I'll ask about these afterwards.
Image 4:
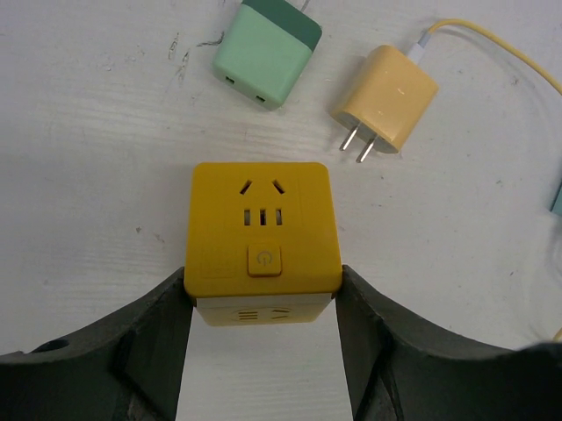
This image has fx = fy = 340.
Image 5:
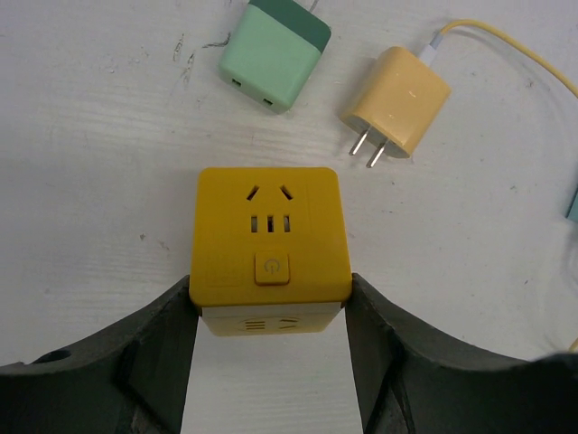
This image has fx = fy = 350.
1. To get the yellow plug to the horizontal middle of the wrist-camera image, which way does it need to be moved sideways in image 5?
left
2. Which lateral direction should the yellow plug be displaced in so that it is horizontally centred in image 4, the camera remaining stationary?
left
